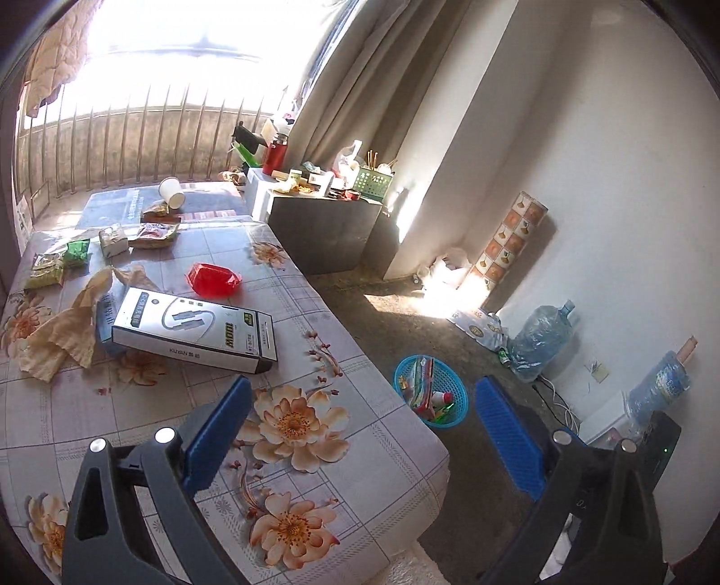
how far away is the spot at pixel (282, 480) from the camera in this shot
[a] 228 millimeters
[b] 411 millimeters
a

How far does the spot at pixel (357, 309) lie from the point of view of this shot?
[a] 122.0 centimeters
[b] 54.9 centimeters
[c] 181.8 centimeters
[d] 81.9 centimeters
a

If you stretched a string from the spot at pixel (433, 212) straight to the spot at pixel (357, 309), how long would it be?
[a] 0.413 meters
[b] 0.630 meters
b

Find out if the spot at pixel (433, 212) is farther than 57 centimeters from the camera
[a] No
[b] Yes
b

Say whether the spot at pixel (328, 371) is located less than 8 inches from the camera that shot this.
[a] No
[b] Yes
a

